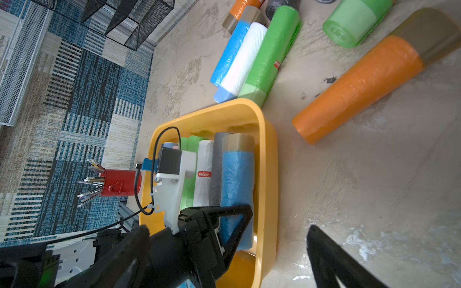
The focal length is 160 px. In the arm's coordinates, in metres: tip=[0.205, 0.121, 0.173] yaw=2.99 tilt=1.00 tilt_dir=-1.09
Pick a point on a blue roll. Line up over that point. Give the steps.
Blue roll: at (236, 179)
Going straight down, the gripper lands at: (314, 213)
Error right in the picture: about -0.082 m
Error up in the picture: about 0.041 m
Picture right, in the arm's axes = (cos(yaw), sin(yaw)) = (cos(2.99), sin(2.99)) = (-0.989, 0.151)
Picture up, in the arm's axes = (-sin(yaw), cos(yaw)) = (-0.151, -0.989)
Move = error right * picture right + error up * picture up = -0.082 * (-0.989, 0.151) + 0.041 * (-0.151, -0.989) = (0.075, -0.053) m
Target = tip + move = (0.205, 0.121) + (0.075, -0.053) = (0.280, 0.068) m
Distance to move = sqrt(0.075^2 + (-0.053)^2) = 0.092 m
Lined up before the move (within 0.02 m)? 0.092 >= 0.02, so no
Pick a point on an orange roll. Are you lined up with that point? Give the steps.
Orange roll: at (356, 84)
Going straight down, the gripper lands at: (314, 213)
Error right in the picture: about 0.071 m
Error up in the picture: about 0.124 m
Picture right, in the arm's axes = (cos(yaw), sin(yaw)) = (cos(2.99), sin(2.99)) = (-0.989, 0.151)
Picture up, in the arm's axes = (-sin(yaw), cos(yaw)) = (-0.151, -0.989)
Move = error right * picture right + error up * picture up = 0.071 * (-0.989, 0.151) + 0.124 * (-0.151, -0.989) = (-0.089, -0.112) m
Target = tip + move = (0.205, 0.121) + (-0.089, -0.112) = (0.116, 0.009) m
Distance to move = sqrt((-0.089)^2 + (-0.112)^2) = 0.143 m
Lined up (within 0.02 m)? 0.143 >= 0.02, so no
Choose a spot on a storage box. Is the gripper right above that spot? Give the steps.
Storage box: at (268, 159)
Going straight down, the gripper lands at: (314, 213)
Error right in the picture: about -0.029 m
Error up in the picture: about 0.061 m
Picture right, in the arm's axes = (cos(yaw), sin(yaw)) = (cos(2.99), sin(2.99)) = (-0.989, 0.151)
Picture up, in the arm's axes = (-sin(yaw), cos(yaw)) = (-0.151, -0.989)
Move = error right * picture right + error up * picture up = -0.029 * (-0.989, 0.151) + 0.061 * (-0.151, -0.989) = (0.019, -0.065) m
Target = tip + move = (0.205, 0.121) + (0.019, -0.065) = (0.224, 0.056) m
Distance to move = sqrt(0.019^2 + (-0.065)^2) = 0.068 m
Lined up (within 0.02 m)? 0.068 >= 0.02, so no
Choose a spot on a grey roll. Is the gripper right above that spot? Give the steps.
Grey roll: at (216, 169)
Going straight down, the gripper lands at: (314, 213)
Error right in the picture: about -0.137 m
Error up in the picture: about 0.060 m
Picture right, in the arm's axes = (cos(yaw), sin(yaw)) = (cos(2.99), sin(2.99)) = (-0.989, 0.151)
Picture up, in the arm's axes = (-sin(yaw), cos(yaw)) = (-0.151, -0.989)
Move = error right * picture right + error up * picture up = -0.137 * (-0.989, 0.151) + 0.060 * (-0.151, -0.989) = (0.126, -0.080) m
Target = tip + move = (0.205, 0.121) + (0.126, -0.080) = (0.331, 0.041) m
Distance to move = sqrt(0.126^2 + (-0.080)^2) = 0.149 m
Lined up (within 0.02 m)? 0.149 >= 0.02, so no
